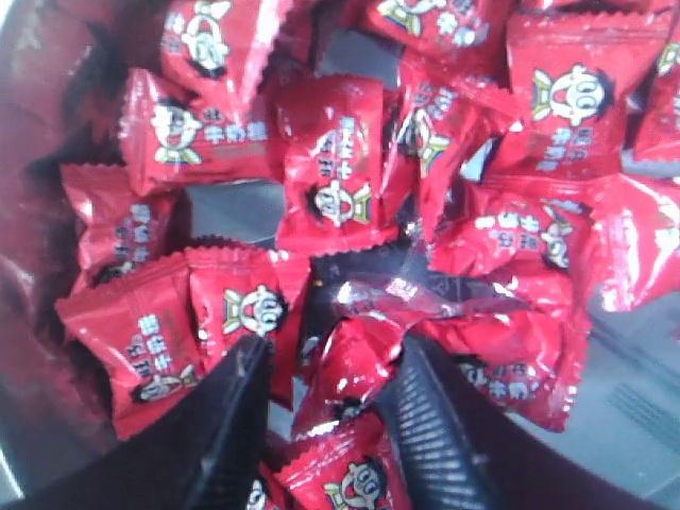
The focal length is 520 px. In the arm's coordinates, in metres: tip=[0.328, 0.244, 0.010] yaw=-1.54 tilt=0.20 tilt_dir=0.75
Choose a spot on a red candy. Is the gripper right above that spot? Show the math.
Red candy: at (332, 114)
Going straight down, the gripper lands at: (338, 360)
Error right in the picture ≈ -0.003 m
Error up in the picture ≈ 0.058 m
Picture right, in the arm's axes = (cos(yaw), sin(yaw)) = (cos(-1.54), sin(-1.54)) = (0.031, -1.000)
Picture up, in the arm's axes = (-sin(yaw), cos(yaw)) = (1.000, 0.031)
Move = error right × picture right + error up × picture up = -0.003 × (0.031, -1.000) + 0.058 × (1.000, 0.031) = (0.058, 0.005) m
Target = tip + move = (0.328, 0.244) + (0.058, 0.005) = (0.386, 0.249) m
Distance to move = √(0.058² + 0.005²) = 0.058 m
Lined up (within 0.02 m)? 0.058 ≥ 0.02, so no
